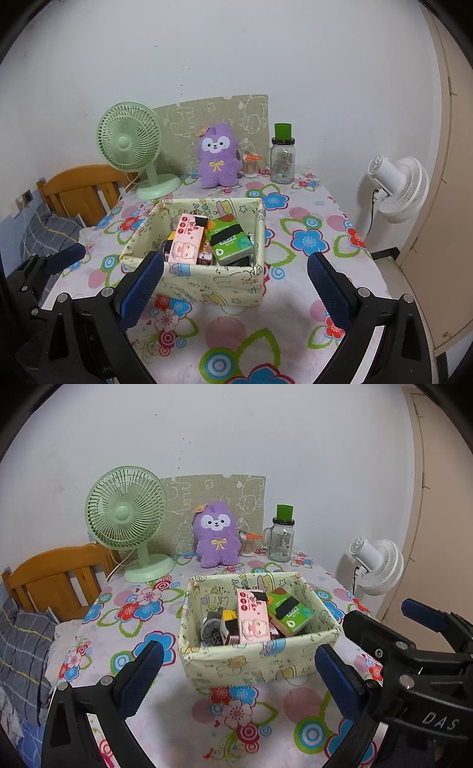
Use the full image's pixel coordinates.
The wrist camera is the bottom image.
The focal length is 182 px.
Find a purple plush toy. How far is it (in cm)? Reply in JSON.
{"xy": [217, 532], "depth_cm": 51.8}
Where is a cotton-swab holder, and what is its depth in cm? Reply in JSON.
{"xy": [247, 543], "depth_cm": 59.0}
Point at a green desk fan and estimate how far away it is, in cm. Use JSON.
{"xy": [127, 517], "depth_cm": 33.1}
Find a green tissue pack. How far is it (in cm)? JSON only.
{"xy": [288, 611], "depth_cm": 24.7}
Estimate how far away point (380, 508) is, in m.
0.697
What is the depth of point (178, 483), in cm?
50.6
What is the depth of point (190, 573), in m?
0.510
